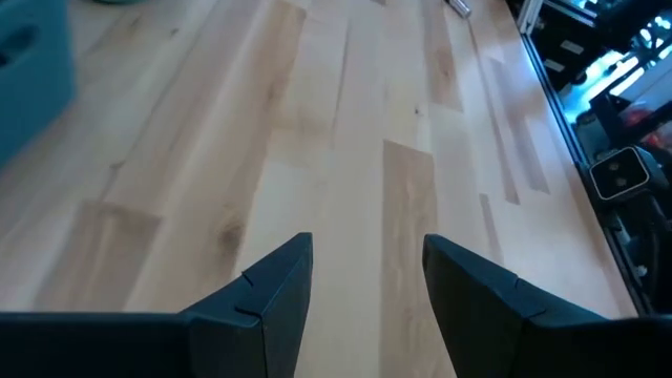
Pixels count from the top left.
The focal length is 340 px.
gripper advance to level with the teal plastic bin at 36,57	0.07 meters
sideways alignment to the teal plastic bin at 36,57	Left by 0.15 meters
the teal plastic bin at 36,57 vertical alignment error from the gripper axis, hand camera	Up by 0.06 meters
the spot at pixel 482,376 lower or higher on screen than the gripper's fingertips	Lower
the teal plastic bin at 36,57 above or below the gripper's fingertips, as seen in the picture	Above
